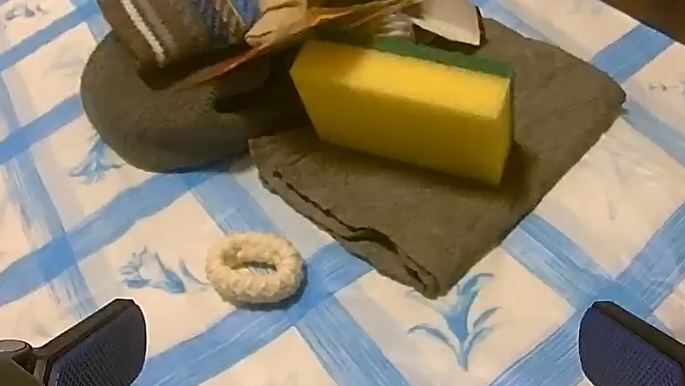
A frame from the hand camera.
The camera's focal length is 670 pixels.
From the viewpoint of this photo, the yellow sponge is 33 cm away.
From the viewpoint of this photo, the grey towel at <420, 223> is 34 cm away.
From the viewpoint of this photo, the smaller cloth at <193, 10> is 45 cm away.
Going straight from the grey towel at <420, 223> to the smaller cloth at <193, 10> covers 22 cm.
